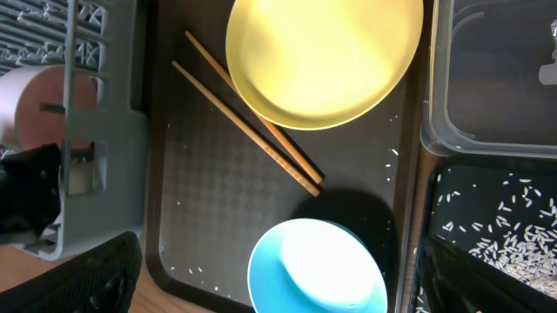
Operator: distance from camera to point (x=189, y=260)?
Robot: 34.5 cm
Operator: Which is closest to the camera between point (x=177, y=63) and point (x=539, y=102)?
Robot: point (x=539, y=102)
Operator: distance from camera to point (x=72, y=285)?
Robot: 6.5 cm
